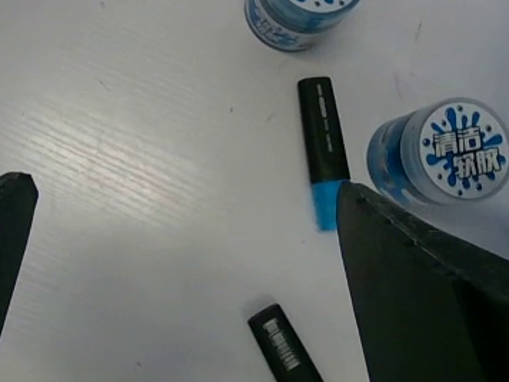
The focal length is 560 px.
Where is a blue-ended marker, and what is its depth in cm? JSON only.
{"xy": [326, 158], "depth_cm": 37.7}
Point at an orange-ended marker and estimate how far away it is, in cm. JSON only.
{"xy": [298, 378], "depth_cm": 35.0}
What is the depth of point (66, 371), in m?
0.347
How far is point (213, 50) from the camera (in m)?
0.393
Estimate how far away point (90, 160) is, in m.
0.370
